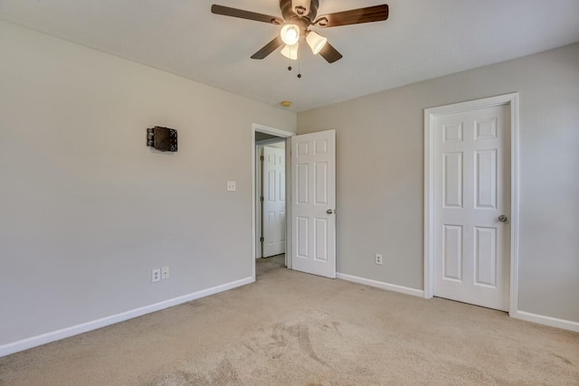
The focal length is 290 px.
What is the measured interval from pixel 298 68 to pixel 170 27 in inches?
45.6

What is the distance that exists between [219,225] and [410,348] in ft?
7.26

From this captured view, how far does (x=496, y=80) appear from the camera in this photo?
2719 mm

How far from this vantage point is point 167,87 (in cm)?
291

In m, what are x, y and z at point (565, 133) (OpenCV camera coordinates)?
(2.27, -0.49, 2.41)

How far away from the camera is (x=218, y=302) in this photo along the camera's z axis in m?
3.02

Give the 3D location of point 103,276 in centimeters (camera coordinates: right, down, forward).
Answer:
(-157, 70, 249)

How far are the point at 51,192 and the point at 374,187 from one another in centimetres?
313

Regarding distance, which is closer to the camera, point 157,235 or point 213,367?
point 213,367

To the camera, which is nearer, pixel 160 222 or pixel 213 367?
pixel 213 367

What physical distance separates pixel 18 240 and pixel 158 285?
1141 mm

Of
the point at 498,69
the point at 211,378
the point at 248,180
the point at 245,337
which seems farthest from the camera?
the point at 248,180

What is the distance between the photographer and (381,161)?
3.49 meters

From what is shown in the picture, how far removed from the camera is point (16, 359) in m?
2.01

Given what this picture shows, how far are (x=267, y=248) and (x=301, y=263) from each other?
112cm

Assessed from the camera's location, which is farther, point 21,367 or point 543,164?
point 543,164

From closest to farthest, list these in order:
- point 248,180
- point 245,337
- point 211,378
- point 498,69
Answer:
1. point 211,378
2. point 245,337
3. point 498,69
4. point 248,180

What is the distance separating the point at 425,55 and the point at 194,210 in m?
2.66

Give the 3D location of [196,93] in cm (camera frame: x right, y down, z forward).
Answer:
(-100, -107, 316)

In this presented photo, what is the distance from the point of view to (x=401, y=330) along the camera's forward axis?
240 cm

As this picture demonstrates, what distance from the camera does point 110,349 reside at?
83.9 inches

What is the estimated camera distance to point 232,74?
296 centimetres

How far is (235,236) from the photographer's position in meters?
3.52
